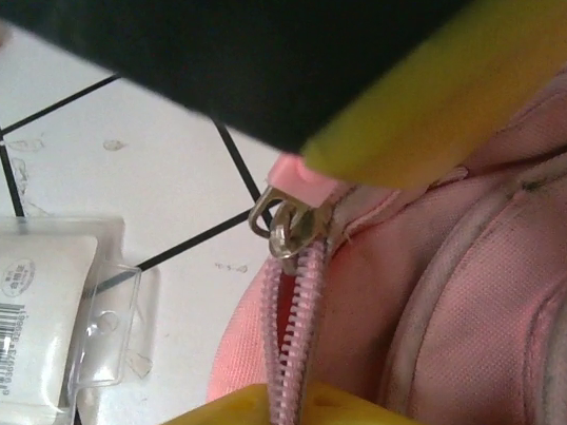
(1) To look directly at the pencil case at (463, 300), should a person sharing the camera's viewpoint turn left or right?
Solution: Right
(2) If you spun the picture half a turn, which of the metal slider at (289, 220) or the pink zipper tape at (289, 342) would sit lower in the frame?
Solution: The metal slider
